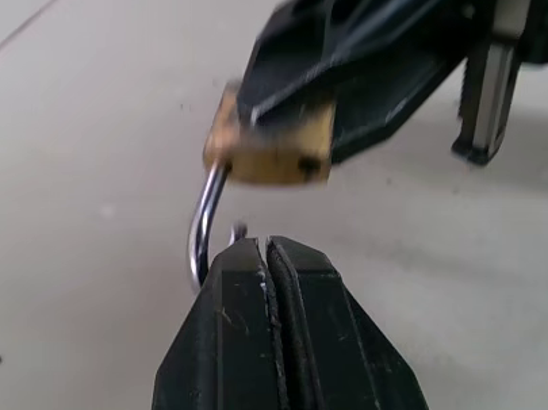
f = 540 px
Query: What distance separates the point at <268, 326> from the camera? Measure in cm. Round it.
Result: 7 cm
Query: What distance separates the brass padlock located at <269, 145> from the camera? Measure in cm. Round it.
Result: 9 cm
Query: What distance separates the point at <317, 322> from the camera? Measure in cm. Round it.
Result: 7 cm
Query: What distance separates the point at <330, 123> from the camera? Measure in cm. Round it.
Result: 10 cm
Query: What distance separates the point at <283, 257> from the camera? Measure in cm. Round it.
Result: 8 cm
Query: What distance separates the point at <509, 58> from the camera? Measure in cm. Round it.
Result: 14 cm
